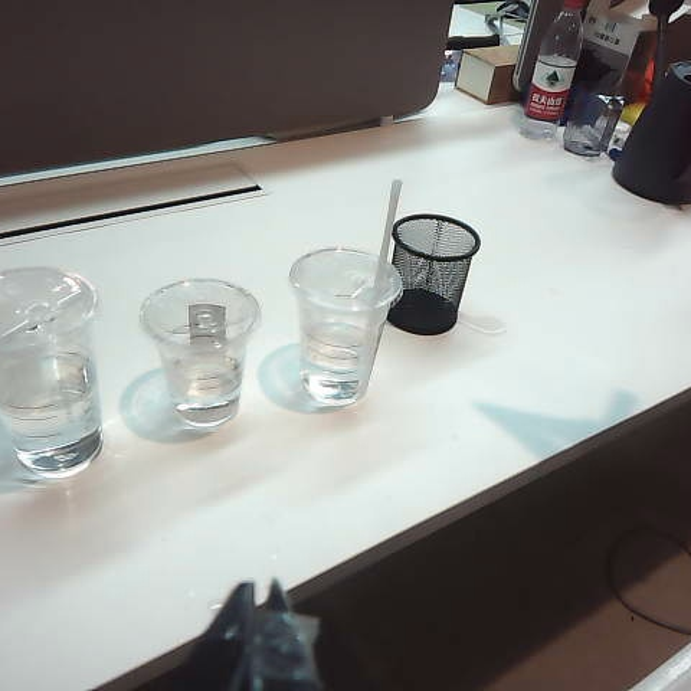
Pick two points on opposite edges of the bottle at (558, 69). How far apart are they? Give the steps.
Real size ≈ 6.4 cm
Endpoints: (535, 63), (573, 73)
Size in the image = √((573 - 535)² + (73 - 63)²) = 39 px
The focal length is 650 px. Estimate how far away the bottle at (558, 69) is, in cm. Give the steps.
Distance = focal length · real size / size in the image = 650 · 6.4 / 39 = 106.7 cm
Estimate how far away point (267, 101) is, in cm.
101.6
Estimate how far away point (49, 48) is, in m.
0.81
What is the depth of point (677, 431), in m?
1.73
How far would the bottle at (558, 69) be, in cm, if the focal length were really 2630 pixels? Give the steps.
Distance = focal length · real size / size in the image = 2630 · 6.4 / 39 = 431.6 cm
